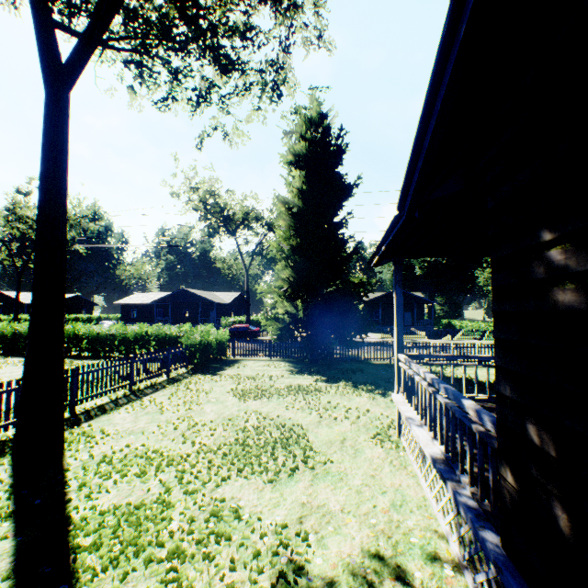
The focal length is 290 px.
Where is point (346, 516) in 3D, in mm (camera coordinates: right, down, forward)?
(801, 3378, 4457)

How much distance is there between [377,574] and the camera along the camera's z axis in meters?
3.48

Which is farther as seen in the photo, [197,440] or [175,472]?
[197,440]

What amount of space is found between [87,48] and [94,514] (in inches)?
393

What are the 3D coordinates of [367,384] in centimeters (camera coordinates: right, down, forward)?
(307, 380, 1236)

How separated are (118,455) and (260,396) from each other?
5049 mm

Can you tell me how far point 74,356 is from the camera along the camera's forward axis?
19.8 metres

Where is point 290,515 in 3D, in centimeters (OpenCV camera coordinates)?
(-5, 337, 447)

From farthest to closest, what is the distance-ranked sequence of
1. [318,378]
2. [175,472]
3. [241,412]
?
[318,378]
[241,412]
[175,472]

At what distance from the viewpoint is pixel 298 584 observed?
3.32m

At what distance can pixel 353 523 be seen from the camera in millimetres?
4320

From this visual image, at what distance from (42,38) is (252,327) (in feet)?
88.1

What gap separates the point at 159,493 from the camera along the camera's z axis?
16.3 ft

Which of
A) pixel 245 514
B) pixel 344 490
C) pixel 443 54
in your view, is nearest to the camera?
pixel 443 54

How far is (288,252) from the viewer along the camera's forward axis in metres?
16.7

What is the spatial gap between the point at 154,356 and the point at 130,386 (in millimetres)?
1741

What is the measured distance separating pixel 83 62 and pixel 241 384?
1129 centimetres

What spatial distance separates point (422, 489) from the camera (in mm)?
5160

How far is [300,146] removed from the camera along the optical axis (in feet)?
57.0

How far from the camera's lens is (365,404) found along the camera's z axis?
9867 mm

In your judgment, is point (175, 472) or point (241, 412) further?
point (241, 412)

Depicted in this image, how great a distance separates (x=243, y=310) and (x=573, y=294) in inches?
2261

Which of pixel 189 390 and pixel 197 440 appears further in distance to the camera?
pixel 189 390
